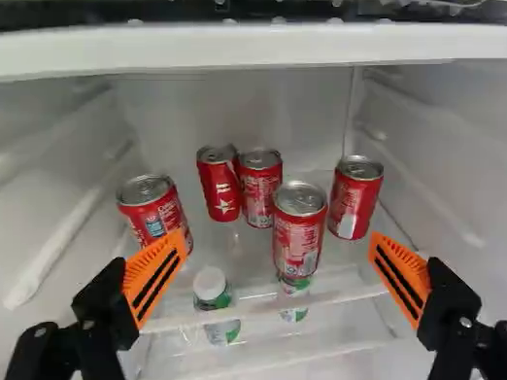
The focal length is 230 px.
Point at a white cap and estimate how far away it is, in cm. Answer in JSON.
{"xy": [209, 281], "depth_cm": 30.1}
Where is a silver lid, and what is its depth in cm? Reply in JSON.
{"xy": [295, 197], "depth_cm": 23.5}
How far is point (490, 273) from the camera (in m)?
0.204
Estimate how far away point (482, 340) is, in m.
0.099
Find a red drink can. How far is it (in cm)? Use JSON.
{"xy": [358, 178], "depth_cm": 26.0}
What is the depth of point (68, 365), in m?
0.101
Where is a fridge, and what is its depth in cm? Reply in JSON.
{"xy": [117, 57], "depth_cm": 10.6}
